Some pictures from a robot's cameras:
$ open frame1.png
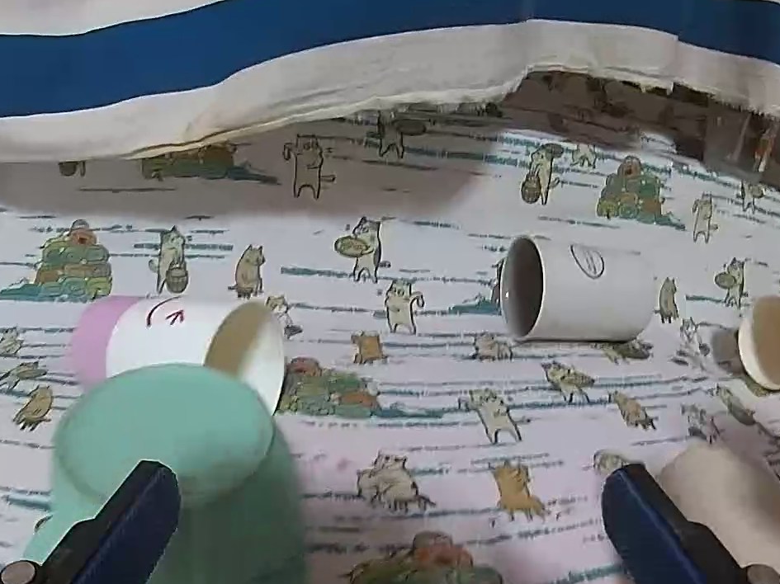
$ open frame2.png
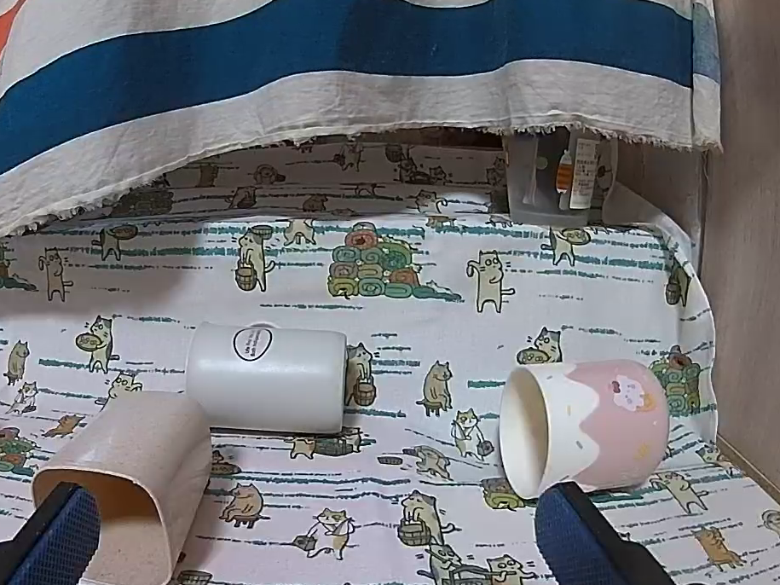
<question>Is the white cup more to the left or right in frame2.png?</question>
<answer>left</answer>
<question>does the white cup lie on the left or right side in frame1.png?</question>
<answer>right</answer>
